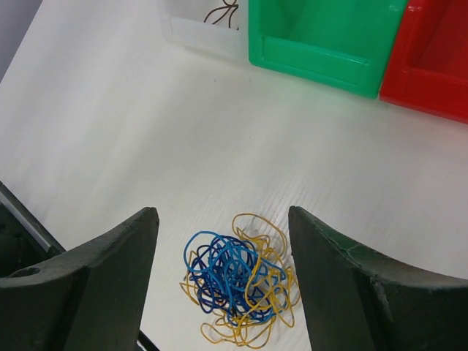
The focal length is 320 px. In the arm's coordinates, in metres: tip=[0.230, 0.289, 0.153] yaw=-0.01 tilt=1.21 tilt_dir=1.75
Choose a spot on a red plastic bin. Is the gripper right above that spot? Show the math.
Red plastic bin: pixel (455, 66)
Where the gripper would land: (297, 236)
Gap right in the picture ≈ 0.134 m
Gap up in the picture ≈ 0.124 m
Picture right, in the arm's axes = (cos(yaw), sin(yaw)) = (cos(-0.01), sin(-0.01)) = (1.000, -0.010)
Picture up, in the arm's axes = (-sin(yaw), cos(yaw)) = (0.010, 1.000)
Move = gap right × picture right + gap up × picture up = 0.134 × (1.000, -0.010) + 0.124 × (0.010, 1.000) = (0.135, 0.123) m
Goal = tip + move = (0.230, 0.289) + (0.135, 0.123) = (0.365, 0.412) m
Distance to move = √(0.135² + 0.123²) = 0.183 m
Lined up (within 0.02 m)? 0.183 ≥ 0.02, so no
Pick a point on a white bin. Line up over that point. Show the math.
White bin: pixel (216, 39)
Where the gripper would land: (297, 236)
Gap right in the picture ≈ -0.059 m
Gap up in the picture ≈ 0.192 m
Picture right, in the arm's axes = (cos(yaw), sin(yaw)) = (cos(-0.01), sin(-0.01)) = (1.000, -0.010)
Picture up, in the arm's axes = (-sin(yaw), cos(yaw)) = (0.010, 1.000)
Move = gap right × picture right + gap up × picture up = -0.059 × (1.000, -0.010) + 0.192 × (0.010, 1.000) = (-0.057, 0.193) m
Goal = tip + move = (0.230, 0.289) + (-0.057, 0.193) = (0.173, 0.482) m
Distance to move = √((-0.057)² + 0.193²) = 0.201 m
Already lined up (within 0.02 m)? 0.201 ≥ 0.02, so no
